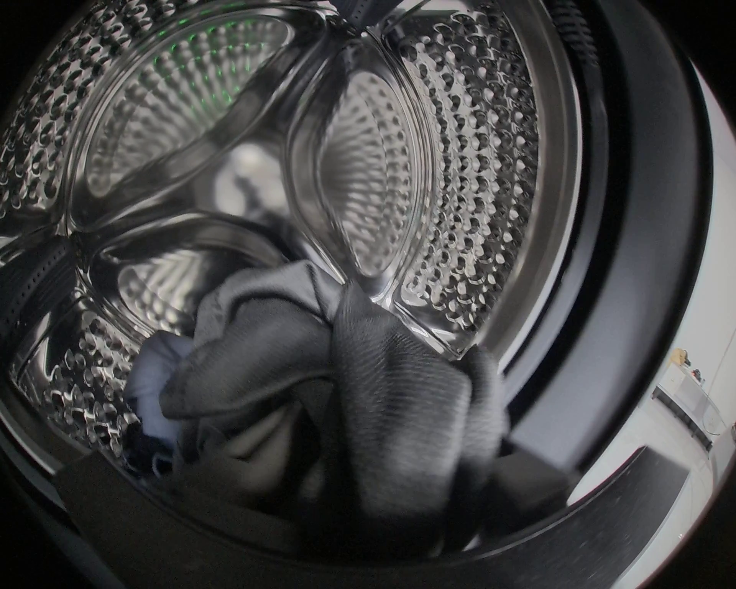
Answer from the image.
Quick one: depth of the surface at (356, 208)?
257 mm
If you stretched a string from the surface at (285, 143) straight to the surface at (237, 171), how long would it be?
56 mm
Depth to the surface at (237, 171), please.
156 mm
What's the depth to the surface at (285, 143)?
164 mm
